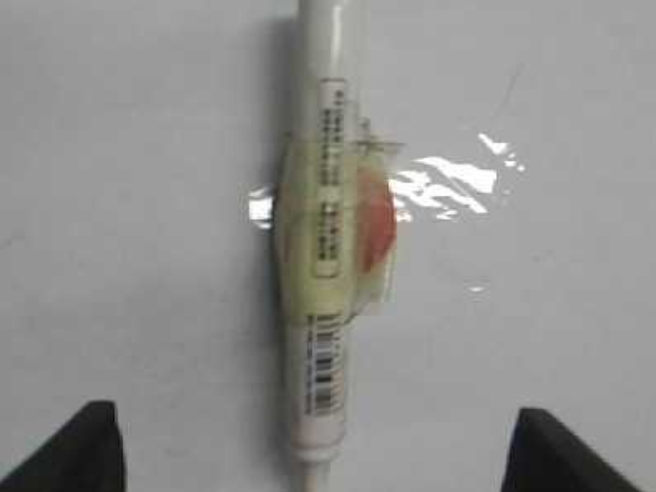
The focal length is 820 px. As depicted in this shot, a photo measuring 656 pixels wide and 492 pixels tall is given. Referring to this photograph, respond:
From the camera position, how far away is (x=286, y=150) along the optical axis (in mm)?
192

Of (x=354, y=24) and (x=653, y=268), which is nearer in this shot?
(x=354, y=24)

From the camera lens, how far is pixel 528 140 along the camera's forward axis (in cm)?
21.3

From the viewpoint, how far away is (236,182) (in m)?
0.201

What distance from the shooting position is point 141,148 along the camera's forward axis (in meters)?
0.196

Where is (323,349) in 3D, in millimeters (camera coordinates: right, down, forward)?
(-1, 24, 186)

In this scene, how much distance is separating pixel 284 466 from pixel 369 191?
7.6 cm

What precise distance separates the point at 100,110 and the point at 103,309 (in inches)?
1.90

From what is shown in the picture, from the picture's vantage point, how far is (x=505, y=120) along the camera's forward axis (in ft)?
0.692

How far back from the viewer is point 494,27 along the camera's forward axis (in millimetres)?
207

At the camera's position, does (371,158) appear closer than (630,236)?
Yes

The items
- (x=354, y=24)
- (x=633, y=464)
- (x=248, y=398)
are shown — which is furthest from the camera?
(x=633, y=464)

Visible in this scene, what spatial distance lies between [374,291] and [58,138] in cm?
8.4

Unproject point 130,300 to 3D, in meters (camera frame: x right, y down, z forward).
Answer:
(-0.048, 0.013, 0.201)

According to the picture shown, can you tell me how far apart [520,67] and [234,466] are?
0.125 m

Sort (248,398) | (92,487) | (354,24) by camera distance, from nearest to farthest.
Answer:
(92,487) → (354,24) → (248,398)

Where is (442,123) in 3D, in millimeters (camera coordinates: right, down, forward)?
(29, -31, 208)

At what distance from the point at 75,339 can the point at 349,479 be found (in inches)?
3.11

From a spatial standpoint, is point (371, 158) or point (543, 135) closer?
point (371, 158)

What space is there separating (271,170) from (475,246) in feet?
0.188

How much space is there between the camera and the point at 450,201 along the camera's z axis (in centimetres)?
21.1

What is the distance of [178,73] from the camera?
0.195m

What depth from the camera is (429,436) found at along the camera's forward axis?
0.718 feet
